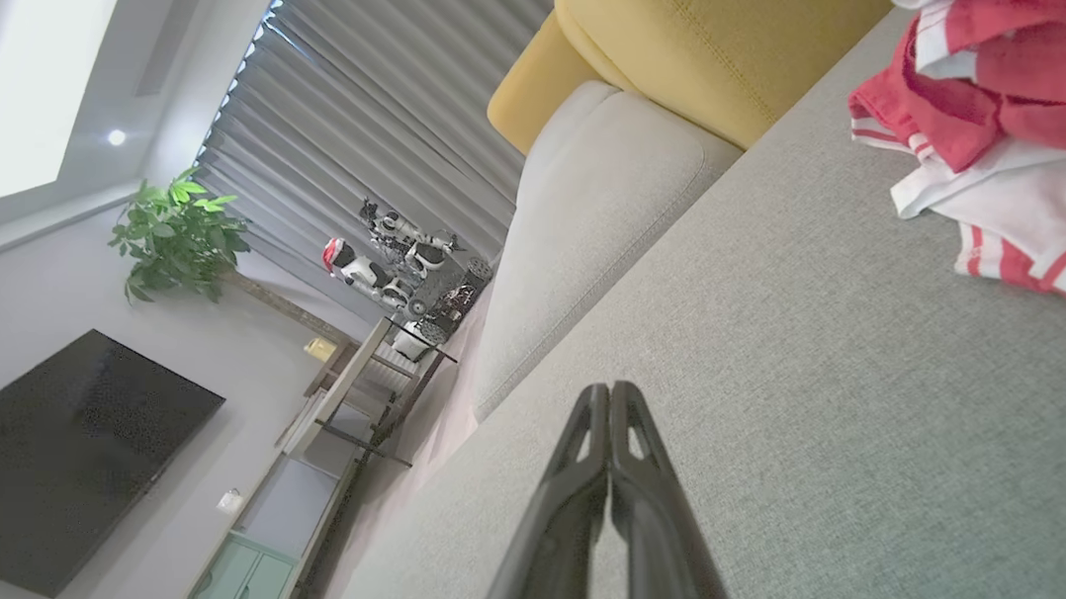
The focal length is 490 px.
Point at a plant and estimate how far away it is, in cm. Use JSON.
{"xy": [175, 236], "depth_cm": 282.3}
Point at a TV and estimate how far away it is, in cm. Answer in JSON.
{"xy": [69, 459], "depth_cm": 200.1}
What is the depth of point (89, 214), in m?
2.949
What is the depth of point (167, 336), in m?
2.774
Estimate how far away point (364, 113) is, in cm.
334.8
